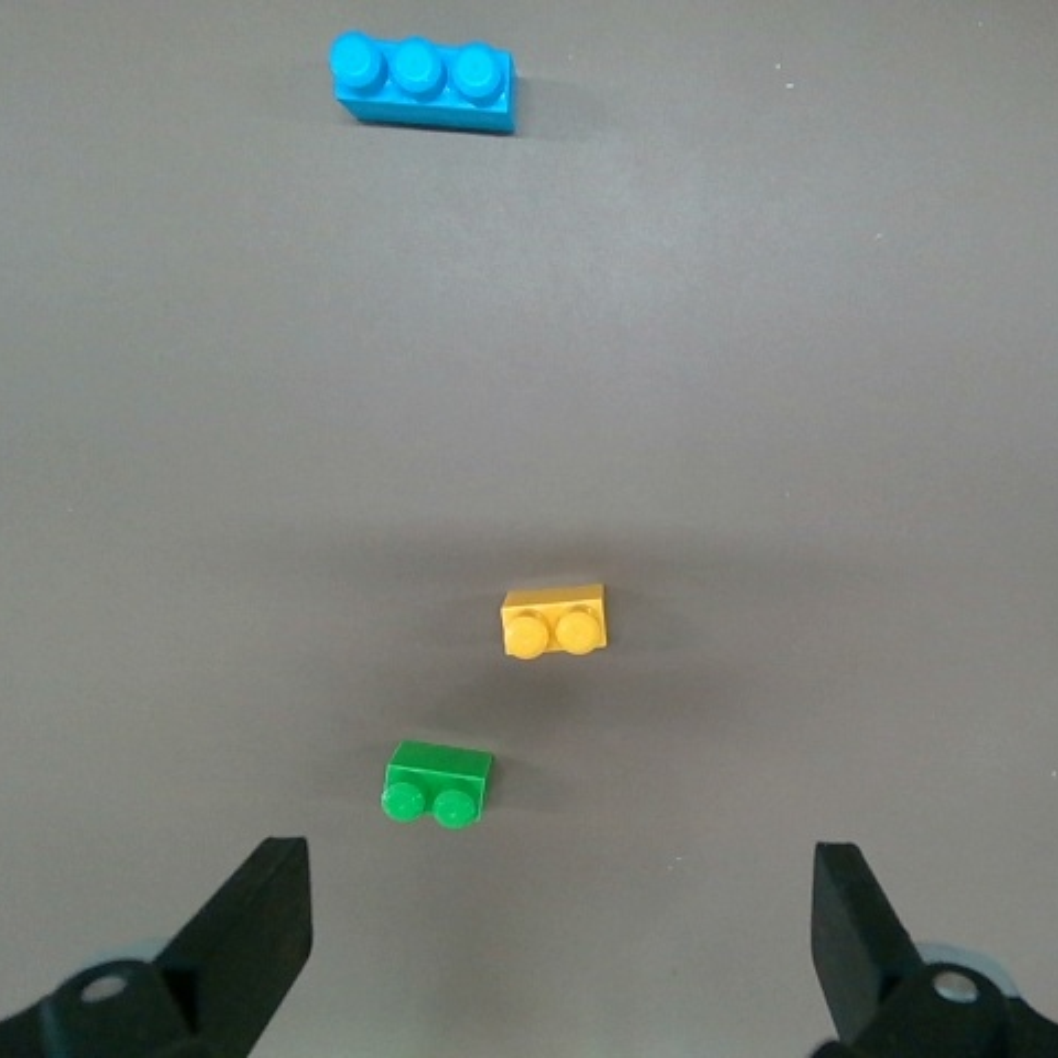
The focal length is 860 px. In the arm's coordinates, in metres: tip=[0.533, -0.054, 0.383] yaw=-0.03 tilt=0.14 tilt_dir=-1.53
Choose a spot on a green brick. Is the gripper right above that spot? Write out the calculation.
Green brick: at (441, 785)
Going straight down, the gripper lands at: (596, 500)
Error right in the picture ≈ -0.100 m
Error up in the picture ≈ -0.170 m
Picture right, in the arm's axes = (cos(yaw), sin(yaw)) = (cos(-0.03), sin(-0.03)) = (1.000, -0.030)
Picture up, in the arm's axes = (-sin(yaw), cos(yaw)) = (0.030, 1.000)
Move = error right · picture right + error up · picture up = -0.100 · (1.000, -0.030) + (-0.170) · (0.030, 1.000) = (-0.105, -0.167) m
New position = tip + move = (0.533, -0.054) + (-0.105, -0.167) = (0.428, -0.221) m
Distance to move = √((-0.105)² + (-0.167)²) = 0.197 m
Lined up (within 0.02 m)? 0.197 ≥ 0.02, so no
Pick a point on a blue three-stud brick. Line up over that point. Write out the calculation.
Blue three-stud brick: at (422, 84)
Going straight down, the gripper lands at: (596, 500)
Error right in the picture ≈ -0.087 m
Error up in the picture ≈ 0.232 m
Picture right, in the arm's axes = (cos(yaw), sin(yaw)) = (cos(-0.03), sin(-0.03)) = (1.000, -0.030)
Picture up, in the arm's axes = (-sin(yaw), cos(yaw)) = (0.030, 1.000)
Move = error right · picture right + error up · picture up = -0.087 · (1.000, -0.030) + 0.232 · (0.030, 1.000) = (-0.080, 0.235) m
New position = tip + move = (0.533, -0.054) + (-0.080, 0.235) = (0.453, 0.181) m
Distance to move = √((-0.080)² + 0.235²) = 0.248 m
Lined up to begin with (within 0.02 m)? 0.248 ≥ 0.02, so no
